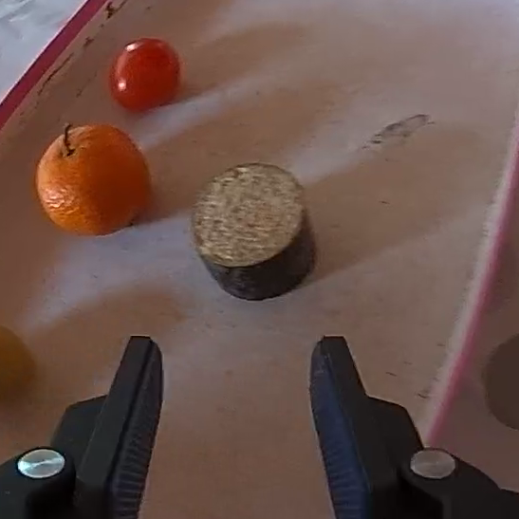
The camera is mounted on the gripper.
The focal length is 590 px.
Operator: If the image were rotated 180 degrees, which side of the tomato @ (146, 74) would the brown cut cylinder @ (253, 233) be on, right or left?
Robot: left
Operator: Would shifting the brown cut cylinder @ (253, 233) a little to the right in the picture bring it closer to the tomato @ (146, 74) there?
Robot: no
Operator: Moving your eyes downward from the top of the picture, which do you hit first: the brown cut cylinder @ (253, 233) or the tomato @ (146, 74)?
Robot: the tomato
